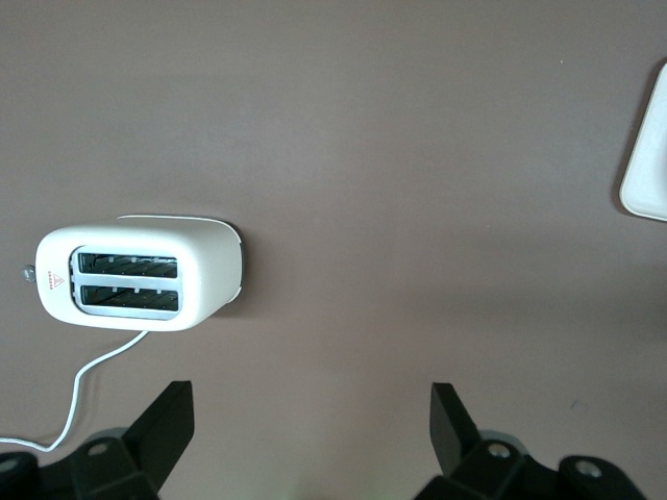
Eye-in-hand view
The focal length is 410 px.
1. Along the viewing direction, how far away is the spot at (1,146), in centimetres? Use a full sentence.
Along the camera's viewing axis, the spot at (1,146) is 64.1 centimetres out.
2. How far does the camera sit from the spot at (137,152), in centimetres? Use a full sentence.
The spot at (137,152) sits 62.4 centimetres from the camera.
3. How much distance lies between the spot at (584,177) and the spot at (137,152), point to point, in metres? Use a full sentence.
The real-world distance between the spot at (584,177) and the spot at (137,152) is approximately 0.669 metres.
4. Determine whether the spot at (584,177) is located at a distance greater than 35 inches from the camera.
no
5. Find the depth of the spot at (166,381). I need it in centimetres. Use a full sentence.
The range from the camera to the spot at (166,381) is 68.5 centimetres.
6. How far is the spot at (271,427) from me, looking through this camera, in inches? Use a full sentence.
Measured from the camera, the spot at (271,427) is 26.8 inches away.
